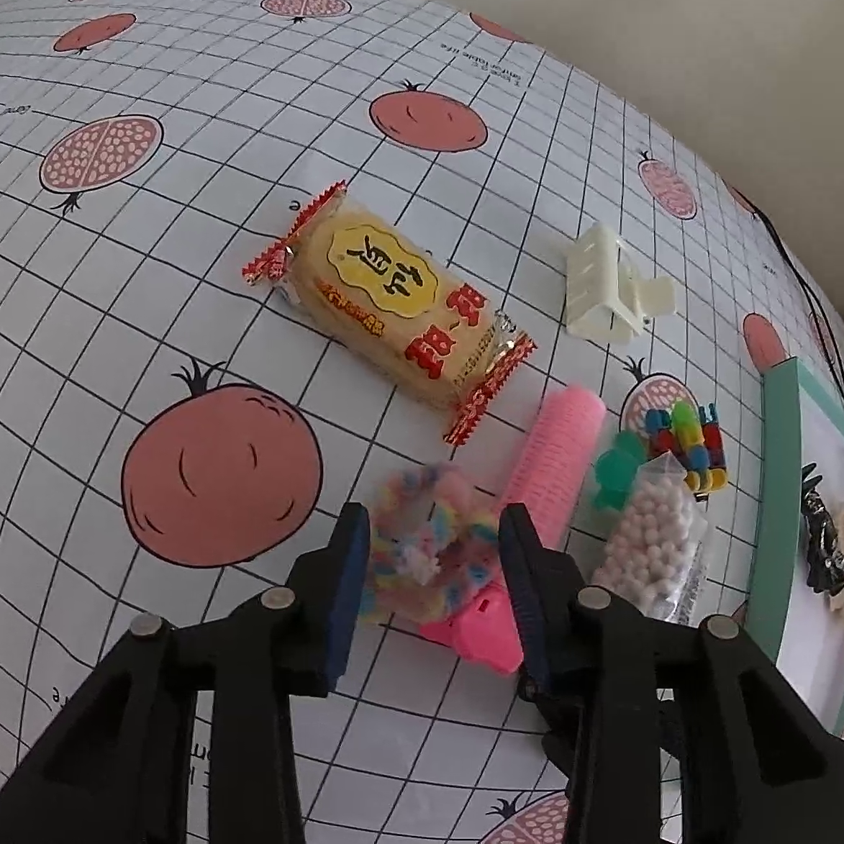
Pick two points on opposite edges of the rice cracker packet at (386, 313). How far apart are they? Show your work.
Physical span ~ 4.3 cm
Edges: (356, 351), (431, 258)
Span in the image = sqrt((431 - 356)**2 + (351 - 258)**2) = 119 px
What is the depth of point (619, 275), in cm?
18.6
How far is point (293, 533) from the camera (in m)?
0.136
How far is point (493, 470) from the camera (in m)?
0.165
